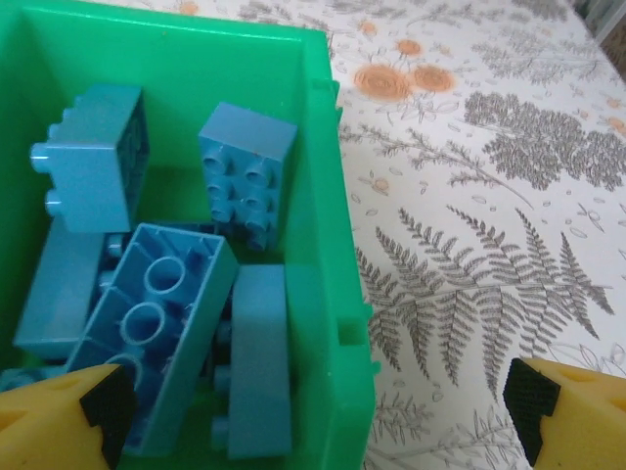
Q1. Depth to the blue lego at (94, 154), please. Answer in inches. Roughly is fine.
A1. 5 inches

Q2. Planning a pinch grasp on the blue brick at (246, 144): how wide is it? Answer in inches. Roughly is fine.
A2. 1 inch

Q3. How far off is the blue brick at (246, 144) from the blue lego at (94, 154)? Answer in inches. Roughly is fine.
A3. 2 inches

